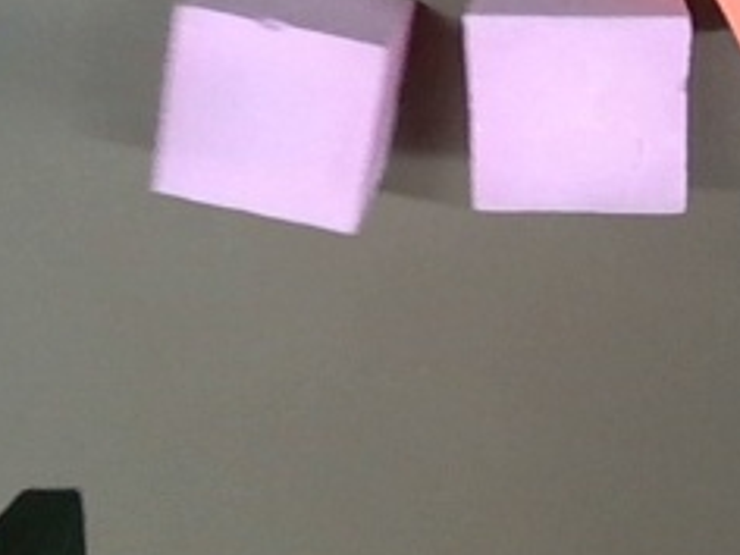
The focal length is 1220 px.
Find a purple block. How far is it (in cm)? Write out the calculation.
Location: (578, 58)
Endpoints: (471, 94), (685, 94)
Span in pixels = 685 − 471 = 214 px
Real span ≈ 6.1 cm
Depth = focal length × real span ÷ span in pixels = 1220 × 6.1 ÷ 214 = 34.8 cm
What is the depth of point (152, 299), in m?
0.442
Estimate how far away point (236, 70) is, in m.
0.352
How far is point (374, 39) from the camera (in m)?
0.353
